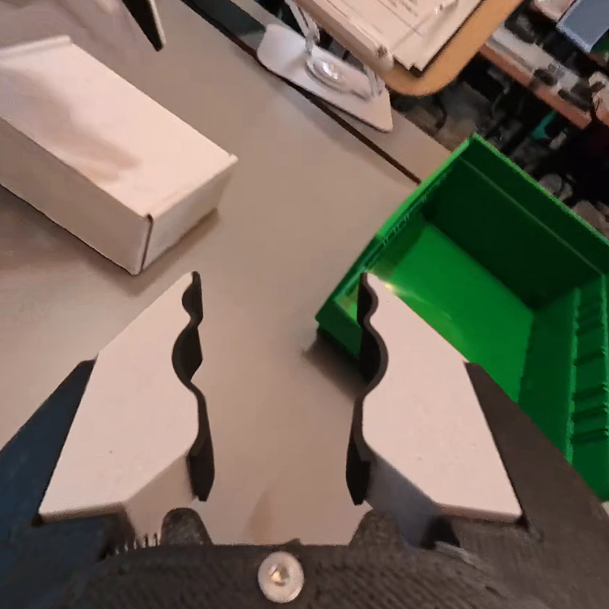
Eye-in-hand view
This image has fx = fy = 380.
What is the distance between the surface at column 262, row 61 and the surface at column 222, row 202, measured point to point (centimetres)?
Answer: 31.1 cm
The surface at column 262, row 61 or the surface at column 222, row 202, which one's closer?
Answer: the surface at column 222, row 202
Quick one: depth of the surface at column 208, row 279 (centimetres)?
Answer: 28.8 cm
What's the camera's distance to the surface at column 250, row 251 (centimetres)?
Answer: 32.5 cm
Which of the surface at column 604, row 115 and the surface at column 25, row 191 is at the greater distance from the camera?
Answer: the surface at column 604, row 115
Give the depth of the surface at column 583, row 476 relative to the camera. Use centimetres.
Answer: 26.4 cm
